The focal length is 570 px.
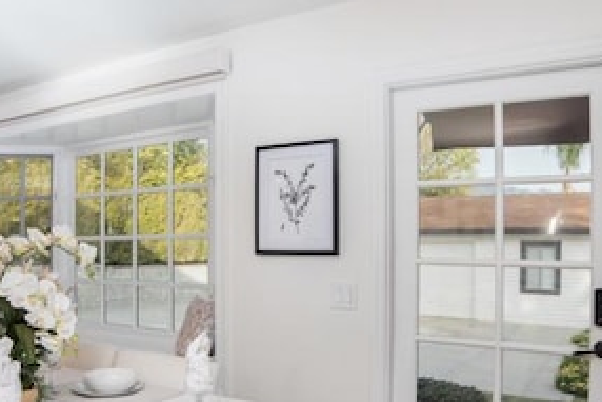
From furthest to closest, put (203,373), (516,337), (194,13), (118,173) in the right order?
1. (118,173)
2. (194,13)
3. (516,337)
4. (203,373)

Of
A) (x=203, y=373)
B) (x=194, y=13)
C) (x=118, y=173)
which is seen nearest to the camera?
(x=203, y=373)

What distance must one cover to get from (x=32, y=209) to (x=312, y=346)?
274 centimetres

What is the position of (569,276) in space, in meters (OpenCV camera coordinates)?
(1.02, 0.31, 2.30)

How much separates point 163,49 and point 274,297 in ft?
4.88

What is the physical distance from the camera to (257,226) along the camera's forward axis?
110 inches

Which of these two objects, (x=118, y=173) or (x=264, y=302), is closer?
(x=264, y=302)

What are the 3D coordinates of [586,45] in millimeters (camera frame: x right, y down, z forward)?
(1012, -533, 2305)

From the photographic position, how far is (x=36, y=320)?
1.66 m

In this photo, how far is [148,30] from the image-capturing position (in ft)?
9.73

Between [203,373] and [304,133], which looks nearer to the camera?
[203,373]

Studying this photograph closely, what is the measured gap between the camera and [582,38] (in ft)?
7.61

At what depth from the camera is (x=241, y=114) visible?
2.92 metres

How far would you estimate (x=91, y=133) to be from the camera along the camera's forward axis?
387 centimetres

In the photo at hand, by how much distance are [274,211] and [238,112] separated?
54cm

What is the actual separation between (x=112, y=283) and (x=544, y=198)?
2.81 m

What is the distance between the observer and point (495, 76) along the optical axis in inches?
97.8

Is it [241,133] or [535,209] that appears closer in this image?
[535,209]

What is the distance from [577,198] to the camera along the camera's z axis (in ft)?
7.63

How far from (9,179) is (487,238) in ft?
11.6

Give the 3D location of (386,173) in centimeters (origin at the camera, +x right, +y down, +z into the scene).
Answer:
(35, -10, 258)

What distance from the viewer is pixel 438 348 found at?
2468 millimetres

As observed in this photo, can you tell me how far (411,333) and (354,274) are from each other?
0.36m
